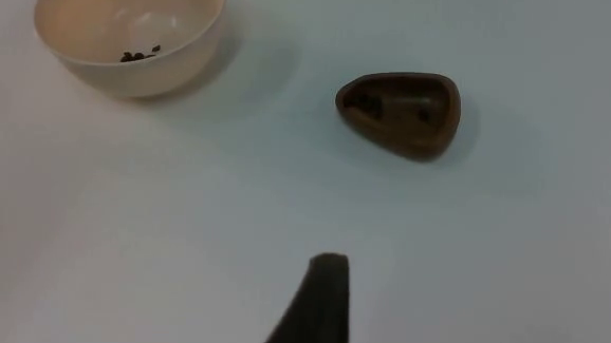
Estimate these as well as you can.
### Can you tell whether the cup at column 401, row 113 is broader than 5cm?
yes

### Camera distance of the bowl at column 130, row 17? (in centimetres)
That's 56.1cm.

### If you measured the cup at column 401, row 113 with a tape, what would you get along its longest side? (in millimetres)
90mm end to end.

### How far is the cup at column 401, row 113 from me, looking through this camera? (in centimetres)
Looks like 49.6cm.

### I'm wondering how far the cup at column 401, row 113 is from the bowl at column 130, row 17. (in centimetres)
About 25.2cm, straight-line.

